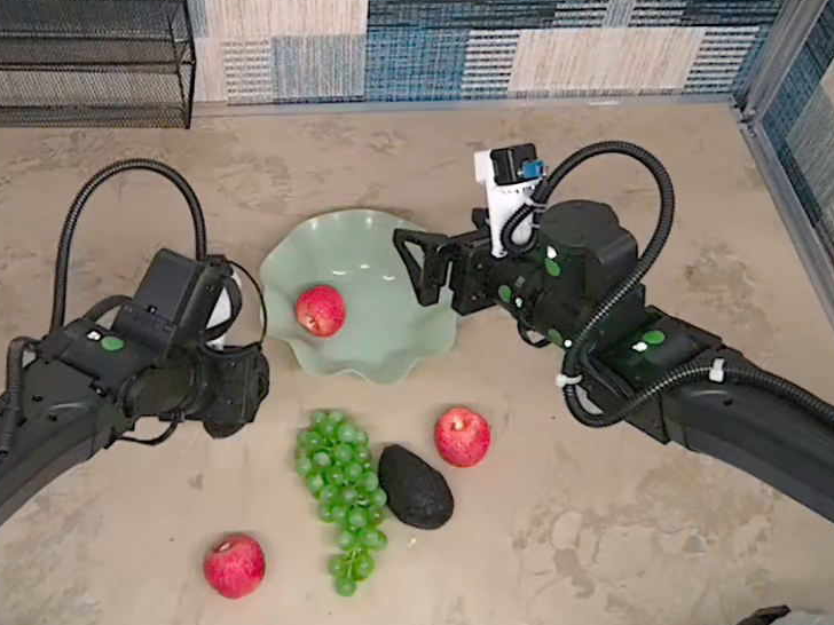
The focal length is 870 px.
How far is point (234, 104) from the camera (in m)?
1.262
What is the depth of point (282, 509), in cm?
87.9
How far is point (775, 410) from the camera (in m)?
0.542
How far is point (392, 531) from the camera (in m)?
0.857
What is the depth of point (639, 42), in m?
1.209
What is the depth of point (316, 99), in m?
1.263
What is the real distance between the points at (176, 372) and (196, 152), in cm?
57.1
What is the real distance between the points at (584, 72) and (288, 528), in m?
0.753
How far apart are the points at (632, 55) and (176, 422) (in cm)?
84.2
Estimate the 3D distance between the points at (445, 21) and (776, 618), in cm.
77.3
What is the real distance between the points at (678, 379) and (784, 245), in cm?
60.5
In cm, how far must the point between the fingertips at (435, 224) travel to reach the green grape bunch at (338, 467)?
26.3
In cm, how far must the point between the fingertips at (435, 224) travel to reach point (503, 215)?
11.4
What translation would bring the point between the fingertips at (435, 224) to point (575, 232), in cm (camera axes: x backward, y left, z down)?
19.8, -7.3, -0.1
